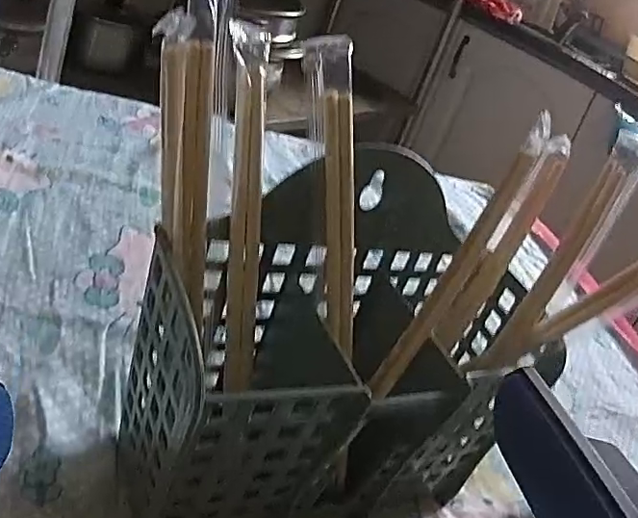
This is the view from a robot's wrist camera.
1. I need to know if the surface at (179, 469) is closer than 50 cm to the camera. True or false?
True.
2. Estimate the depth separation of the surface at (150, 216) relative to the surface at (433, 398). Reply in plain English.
The distance from the camera to the surface at (150, 216) exceeds that to the surface at (433, 398) by 20.2 cm.
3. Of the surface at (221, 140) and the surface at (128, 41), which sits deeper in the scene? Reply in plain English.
Of the surface at (221, 140) and the surface at (128, 41), the camera is farther from the surface at (128, 41).
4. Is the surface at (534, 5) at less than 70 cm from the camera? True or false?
False.
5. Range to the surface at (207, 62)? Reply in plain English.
From where the picture was taken, the surface at (207, 62) is about 19.4 cm away.
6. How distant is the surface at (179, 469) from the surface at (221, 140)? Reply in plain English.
distance from the surface at (221, 140) to the surface at (179, 469) is roughly 12.0 cm
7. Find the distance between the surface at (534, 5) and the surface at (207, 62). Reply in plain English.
The real-world distance between the surface at (534, 5) and the surface at (207, 62) is approximately 169.4 cm.
